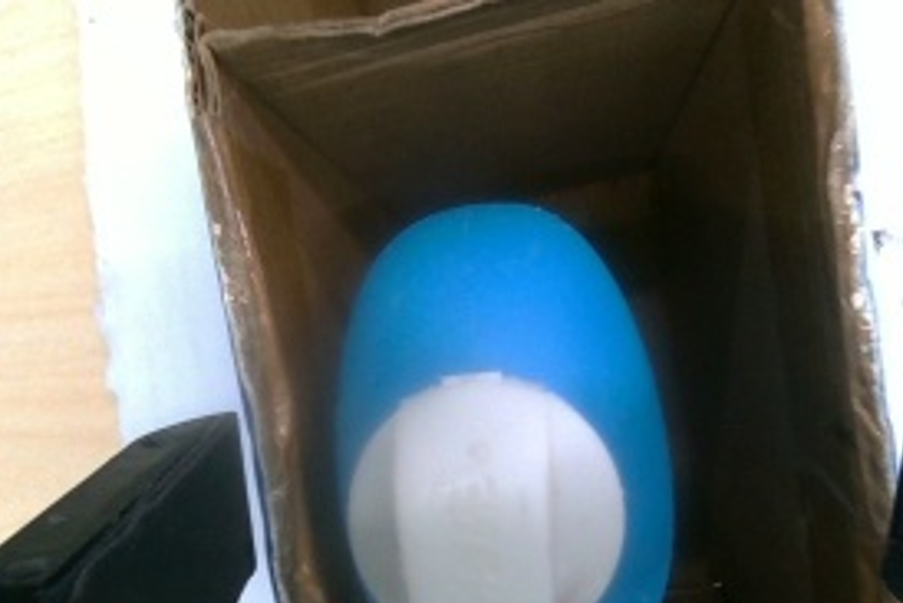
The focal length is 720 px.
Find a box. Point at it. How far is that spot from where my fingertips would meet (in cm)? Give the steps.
Where the fingertips would meet: at (560, 438), depth ≈ 11.2 cm
Box: at (640, 113), depth ≈ 18.9 cm
Ahead = object depth - fingertip depth = 18.9 - 11.2 = 7.7 cm
Right of the fingertips ≈ 2.9 cm
Down from the fingertips ≈ -8.2 cm
Straight-line distance = √(ahead² + right² + down²) = √(7.7² + 2.9² + (-8.2)²) = 11.6 cm
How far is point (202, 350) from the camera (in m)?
0.283
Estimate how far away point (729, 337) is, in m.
0.179
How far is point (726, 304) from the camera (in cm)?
17.7
